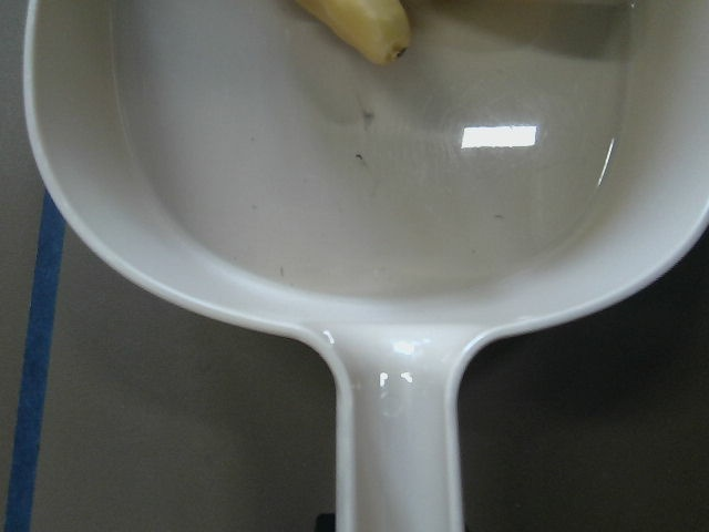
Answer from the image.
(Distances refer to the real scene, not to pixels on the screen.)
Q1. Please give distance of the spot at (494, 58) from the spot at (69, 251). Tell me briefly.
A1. Best guess: 7.2 inches.

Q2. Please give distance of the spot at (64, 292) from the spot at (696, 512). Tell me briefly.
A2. Best guess: 10.2 inches.

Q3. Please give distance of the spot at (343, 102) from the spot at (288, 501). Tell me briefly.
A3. Best guess: 6.1 inches.

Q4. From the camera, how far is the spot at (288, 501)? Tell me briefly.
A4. 7.7 inches from the camera.

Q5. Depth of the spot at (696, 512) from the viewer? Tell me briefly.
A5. Maybe 7.7 inches.

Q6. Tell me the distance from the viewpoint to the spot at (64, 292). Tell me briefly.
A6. Close to 7.9 inches.

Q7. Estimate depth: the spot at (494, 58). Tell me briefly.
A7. The camera is 7.9 inches from the spot at (494, 58).

